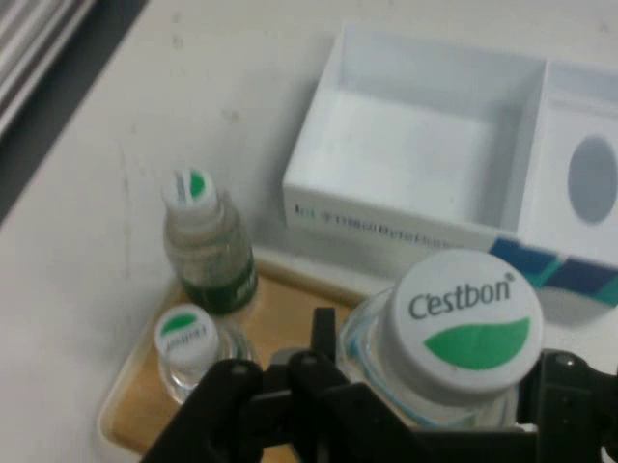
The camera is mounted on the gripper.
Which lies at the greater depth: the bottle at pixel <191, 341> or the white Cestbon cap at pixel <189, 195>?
the white Cestbon cap

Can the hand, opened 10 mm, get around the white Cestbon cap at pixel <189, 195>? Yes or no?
no

